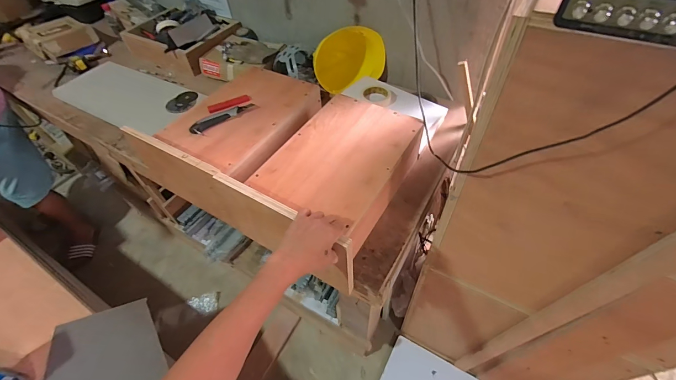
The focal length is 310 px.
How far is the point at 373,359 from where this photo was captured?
1.29 meters

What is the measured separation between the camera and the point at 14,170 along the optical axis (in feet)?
4.21

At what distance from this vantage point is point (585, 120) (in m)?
0.42

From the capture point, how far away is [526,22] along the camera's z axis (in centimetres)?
36.9

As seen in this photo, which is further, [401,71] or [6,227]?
[6,227]

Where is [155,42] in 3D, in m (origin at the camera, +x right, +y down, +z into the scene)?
(-0.704, -0.570, 1.212)

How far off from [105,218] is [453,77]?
2.19 meters

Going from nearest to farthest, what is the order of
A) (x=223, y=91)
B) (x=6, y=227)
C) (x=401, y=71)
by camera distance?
(x=223, y=91), (x=401, y=71), (x=6, y=227)

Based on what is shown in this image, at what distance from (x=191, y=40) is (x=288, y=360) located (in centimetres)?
133.0

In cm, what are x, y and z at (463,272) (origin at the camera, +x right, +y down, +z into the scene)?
(32.1, 21.1, 80.1)

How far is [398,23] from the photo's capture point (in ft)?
3.24

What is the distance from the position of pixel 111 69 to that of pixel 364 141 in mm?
1085

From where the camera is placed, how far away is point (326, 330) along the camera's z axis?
53.12 inches

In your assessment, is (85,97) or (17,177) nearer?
(85,97)

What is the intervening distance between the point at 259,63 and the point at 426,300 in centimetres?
98.3

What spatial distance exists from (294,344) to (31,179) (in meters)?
1.35

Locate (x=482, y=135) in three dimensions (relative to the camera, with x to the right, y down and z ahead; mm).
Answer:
(230, -87, 500)

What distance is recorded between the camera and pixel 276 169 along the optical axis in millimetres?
710

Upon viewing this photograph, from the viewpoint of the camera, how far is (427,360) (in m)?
1.27

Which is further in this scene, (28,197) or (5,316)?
(28,197)

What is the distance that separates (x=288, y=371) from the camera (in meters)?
1.32

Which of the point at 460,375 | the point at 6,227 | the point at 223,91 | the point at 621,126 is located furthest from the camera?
the point at 6,227

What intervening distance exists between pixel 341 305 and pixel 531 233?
25.10 inches
